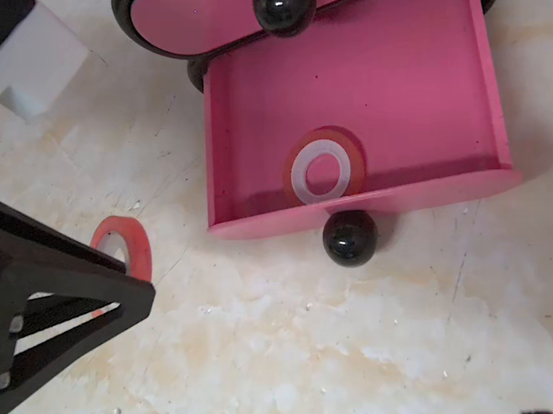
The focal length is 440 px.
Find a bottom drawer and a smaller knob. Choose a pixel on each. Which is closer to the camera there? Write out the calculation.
Bottom drawer: pixel (385, 74), depth ≈ 27.9 cm
Smaller knob: pixel (286, 2), depth ≈ 21.0 cm
Comparison: 21.0 < 27.9
Answer: smaller knob
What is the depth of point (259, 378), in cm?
27.2
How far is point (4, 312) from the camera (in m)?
0.14
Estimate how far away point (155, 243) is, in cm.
33.7
